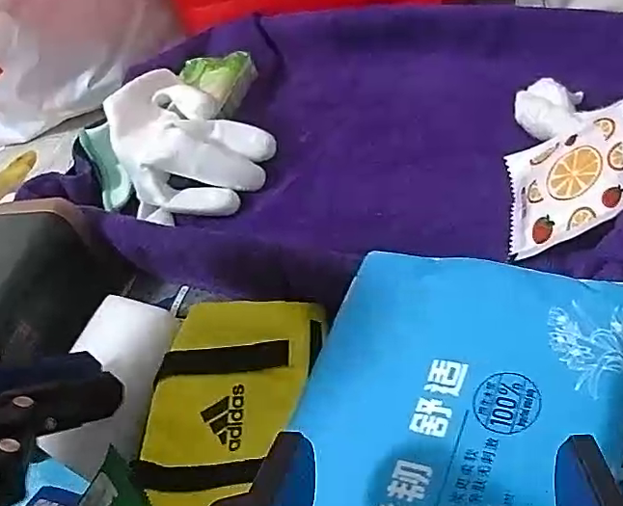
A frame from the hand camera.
Question: Check which of pixel (x=408, y=281) and pixel (x=249, y=345) is farther from the camera. Use a full sentence.
Answer: Comparing pixel (x=408, y=281) with pixel (x=249, y=345), the object at greater depth is pixel (x=249, y=345).

Question: Check which of pixel (x=196, y=477) and pixel (x=551, y=130) is farther from the camera. Use a full sentence.
Answer: Comparing pixel (x=196, y=477) with pixel (x=551, y=130), the object at greater depth is pixel (x=551, y=130).

Question: In the actual world, pixel (x=408, y=281) is how far from pixel (x=174, y=163)? Answer in centimetres. Use a full sentence.
Answer: Between pixel (x=408, y=281) and pixel (x=174, y=163), the distance is 18.5 cm.

Question: How far do you reckon pixel (x=551, y=130) is from pixel (x=249, y=345)? Answer in centimetres. Use a full sentence.
Answer: From pixel (x=551, y=130) to pixel (x=249, y=345) it is 16.6 cm.

Question: For this image, is pixel (x=174, y=163) less than 60 cm away from the camera? Answer yes or no.
Answer: yes

Question: Please report the distance between the lens and pixel (x=137, y=126). Answer in centimetres. Use a full sentence.
Answer: The depth of pixel (x=137, y=126) is 33.5 cm.

Question: How far from the camera would you say pixel (x=232, y=210) is? Answer in centimetres. Use a full sentence.
Answer: The estimated depth of pixel (x=232, y=210) from the camera is 31.5 cm.

